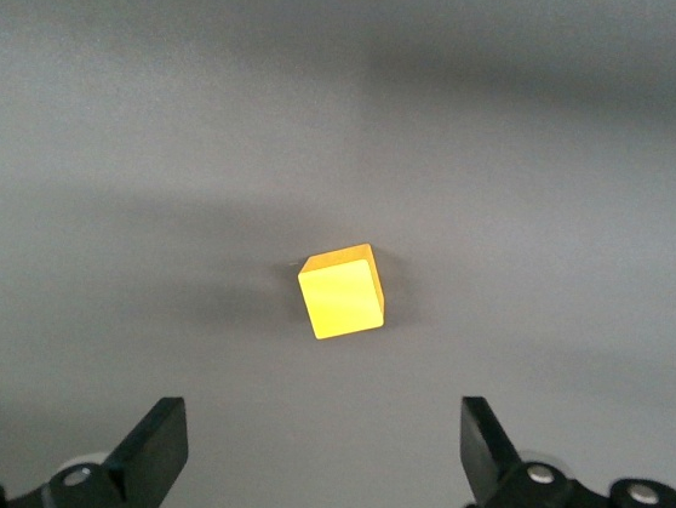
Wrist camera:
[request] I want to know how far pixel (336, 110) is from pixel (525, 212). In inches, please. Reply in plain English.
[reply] Estimated: 6.3 inches.
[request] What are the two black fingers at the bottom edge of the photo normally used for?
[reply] Gripping and picking up objects.
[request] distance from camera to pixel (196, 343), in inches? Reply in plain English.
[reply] Somewhere near 15.5 inches.
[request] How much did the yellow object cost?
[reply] The photo can't tell.
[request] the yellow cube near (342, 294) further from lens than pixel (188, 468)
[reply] No.
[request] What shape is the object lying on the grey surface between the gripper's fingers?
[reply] It is a cube.
